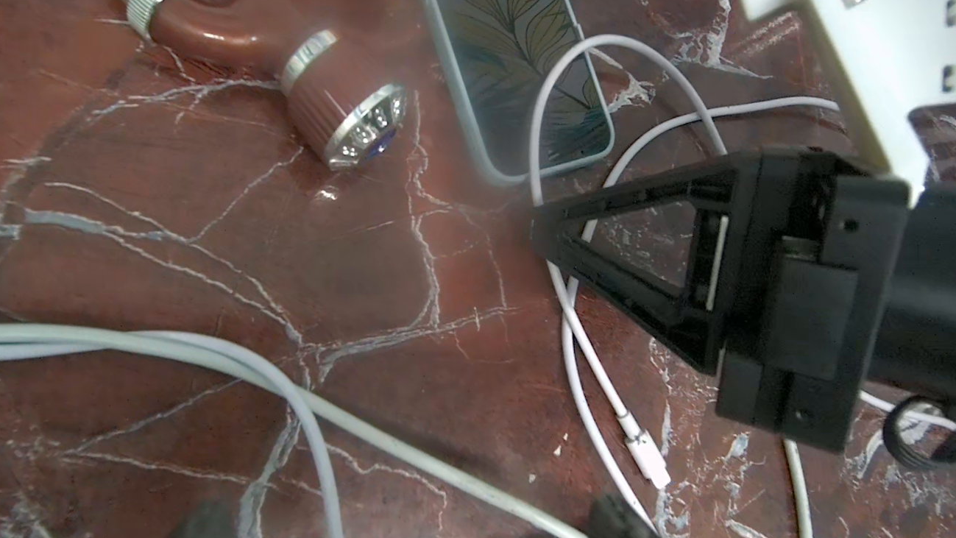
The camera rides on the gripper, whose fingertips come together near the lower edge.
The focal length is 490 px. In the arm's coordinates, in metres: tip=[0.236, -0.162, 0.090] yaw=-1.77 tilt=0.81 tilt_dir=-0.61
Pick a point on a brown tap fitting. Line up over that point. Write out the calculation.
Brown tap fitting: pixel (284, 27)
Going straight down, the gripper lands at: (326, 463)
Offset right in the image: about -0.023 m
Offset up in the image: about 0.133 m
Image right, in the arm's axes = (cos(yaw), sin(yaw)) = (cos(-1.77), sin(-1.77)) = (-0.198, -0.980)
Image up, in the arm's axes = (-sin(yaw), cos(yaw)) = (0.980, -0.198)
Move = offset right * image right + offset up * image up = -0.023 * (-0.198, -0.980) + 0.133 * (0.980, -0.198) = (0.135, -0.004) m
Goal = tip + move = (0.236, -0.162) + (0.135, -0.004) = (0.371, -0.166) m
Length of the move = sqrt(0.135^2 + (-0.004)^2) = 0.135 m
Lined up before the move (within 0.02 m)? 0.135 >= 0.02, so no
